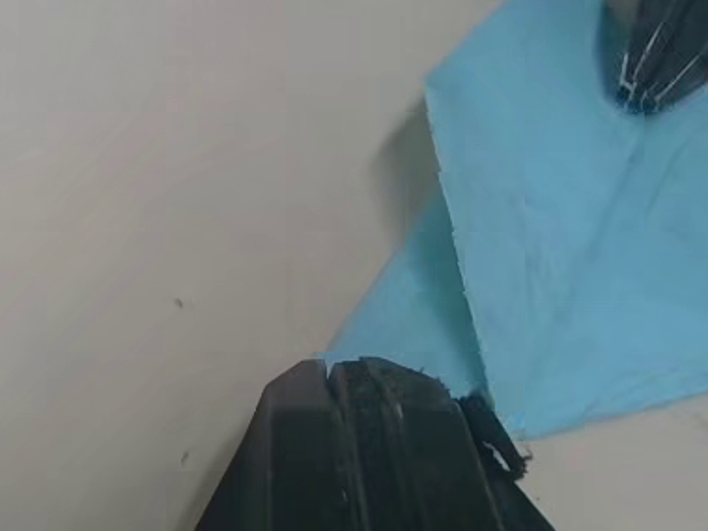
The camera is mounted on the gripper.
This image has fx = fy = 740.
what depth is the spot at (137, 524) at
Somewhere near 0.097 m.
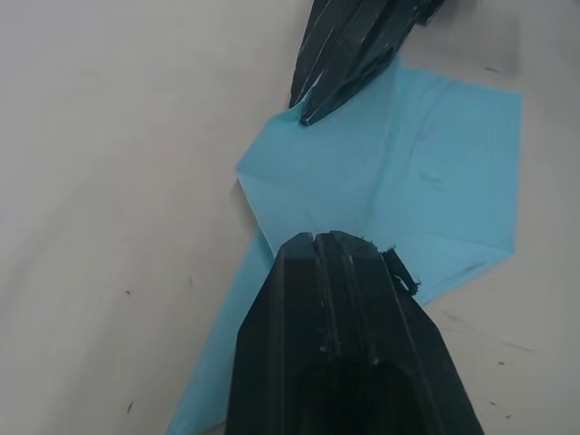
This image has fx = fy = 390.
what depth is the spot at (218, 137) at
Somewhere near 0.136 m.
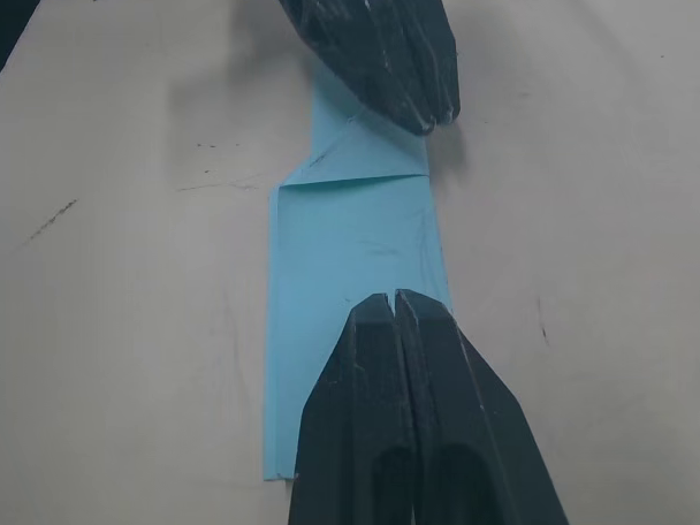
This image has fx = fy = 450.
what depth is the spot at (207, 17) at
Somewhere near 0.164 m.
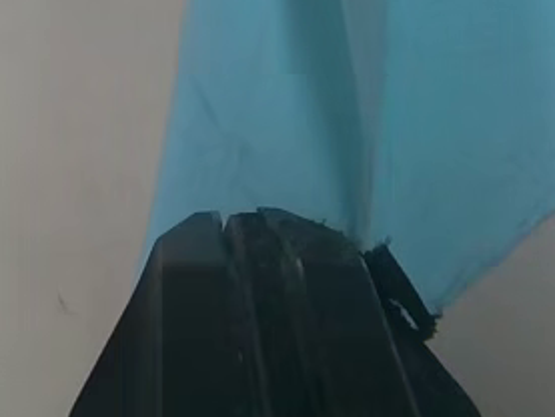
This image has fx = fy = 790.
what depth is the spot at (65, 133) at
Somewhere near 0.118 m.
